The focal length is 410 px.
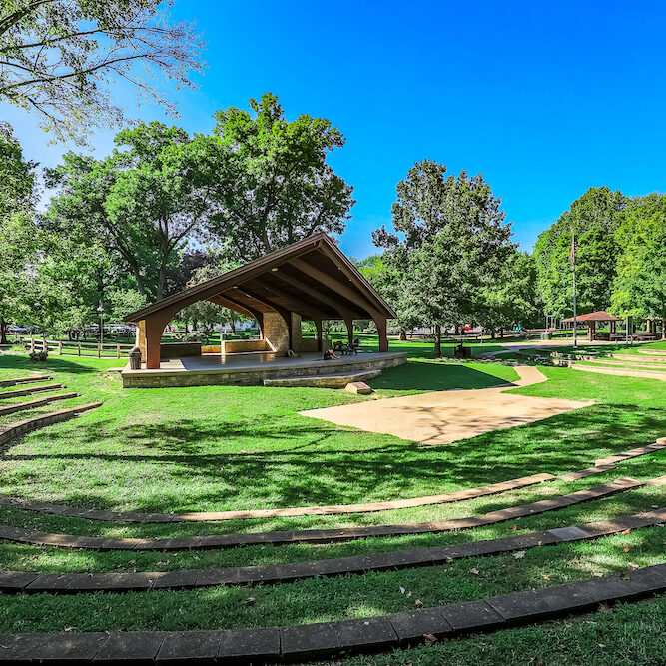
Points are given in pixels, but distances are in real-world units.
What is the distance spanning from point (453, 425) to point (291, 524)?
19.0ft

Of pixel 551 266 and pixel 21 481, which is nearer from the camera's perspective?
pixel 21 481

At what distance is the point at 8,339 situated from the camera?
3003 centimetres

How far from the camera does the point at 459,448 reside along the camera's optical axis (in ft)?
23.8

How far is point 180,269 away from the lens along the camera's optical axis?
48844mm

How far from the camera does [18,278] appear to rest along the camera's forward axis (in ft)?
28.5

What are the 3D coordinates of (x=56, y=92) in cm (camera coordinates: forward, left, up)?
(867, 584, 508)

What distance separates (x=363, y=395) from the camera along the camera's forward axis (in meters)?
13.4

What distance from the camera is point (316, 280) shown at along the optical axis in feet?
56.0

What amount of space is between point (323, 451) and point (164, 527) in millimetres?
3433

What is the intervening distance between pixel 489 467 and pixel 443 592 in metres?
4.08

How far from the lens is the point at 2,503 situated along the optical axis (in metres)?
4.60

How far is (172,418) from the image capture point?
946 centimetres

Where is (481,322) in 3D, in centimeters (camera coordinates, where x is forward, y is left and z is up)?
(2734, -990, 73)

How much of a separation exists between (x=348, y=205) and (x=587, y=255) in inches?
951

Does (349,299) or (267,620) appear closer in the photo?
(267,620)

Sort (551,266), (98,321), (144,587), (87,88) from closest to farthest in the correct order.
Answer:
(144,587) → (87,88) → (98,321) → (551,266)

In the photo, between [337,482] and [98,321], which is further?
[98,321]

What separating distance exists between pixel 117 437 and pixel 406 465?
18.3 feet

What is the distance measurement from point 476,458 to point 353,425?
10.4 ft

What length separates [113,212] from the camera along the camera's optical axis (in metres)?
27.9

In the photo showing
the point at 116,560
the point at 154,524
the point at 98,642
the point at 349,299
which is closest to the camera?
the point at 98,642

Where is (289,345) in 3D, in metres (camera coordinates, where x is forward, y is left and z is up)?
(22.83, 2.44, -0.72)
